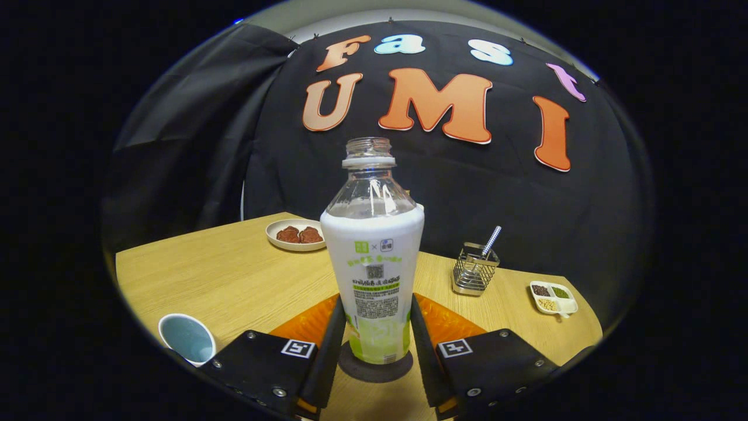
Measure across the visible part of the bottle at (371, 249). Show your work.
Real size ≈ 4.8 cm
Opposite edges: (326, 244), (417, 255)
Size in the image = √((417 - 326)² + (255 - 244)²) = 92 px
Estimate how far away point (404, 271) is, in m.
0.098
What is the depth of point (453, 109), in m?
0.439
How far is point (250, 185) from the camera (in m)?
0.861
